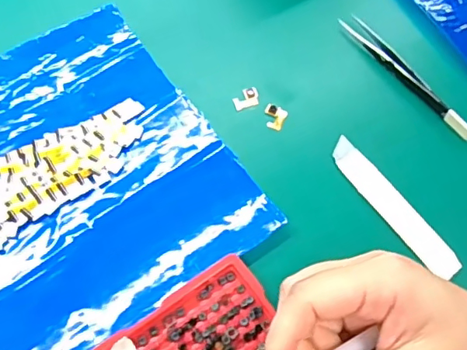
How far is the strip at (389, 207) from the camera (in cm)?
31.5
